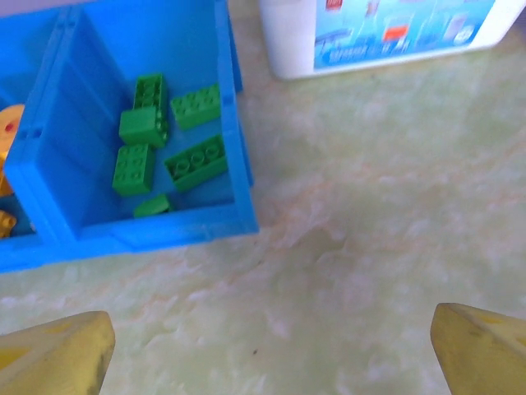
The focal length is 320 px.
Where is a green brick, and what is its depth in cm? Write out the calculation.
Pixel: (136, 160)
Opposite edges: (131, 194), (136, 145)
Size in pixels = √((136 - 131)² + (194 - 145)²) = 49 px
Actual size ≈ 5.2 cm
Depth = focal length × actual size / size in pixels = 320 × 5.2 / 49 = 34.0 cm
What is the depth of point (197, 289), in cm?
27.6
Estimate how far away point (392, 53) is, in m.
0.363
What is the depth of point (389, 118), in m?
0.345
